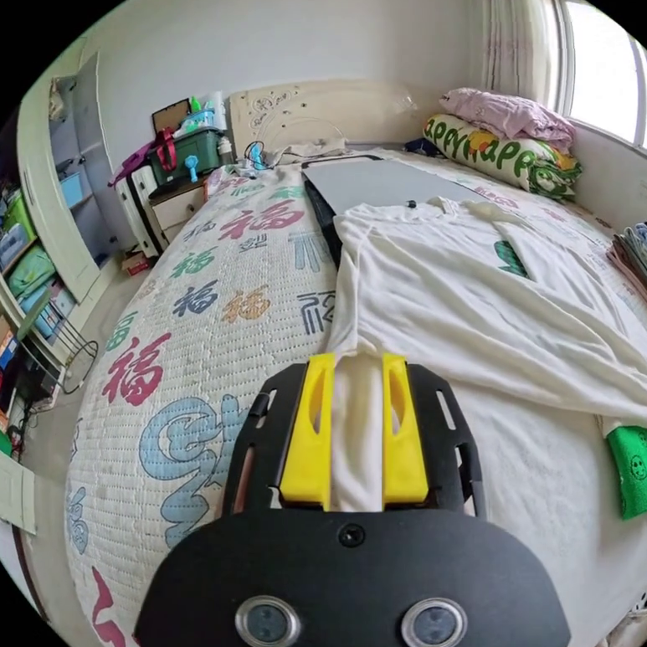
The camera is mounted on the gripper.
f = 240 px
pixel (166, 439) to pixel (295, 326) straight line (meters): 0.235
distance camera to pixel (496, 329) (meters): 0.260
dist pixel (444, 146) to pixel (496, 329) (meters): 2.143
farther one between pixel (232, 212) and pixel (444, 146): pixel (444, 146)
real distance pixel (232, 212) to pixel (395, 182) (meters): 0.639
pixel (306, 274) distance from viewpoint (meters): 0.426
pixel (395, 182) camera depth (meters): 0.819
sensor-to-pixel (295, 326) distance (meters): 0.340
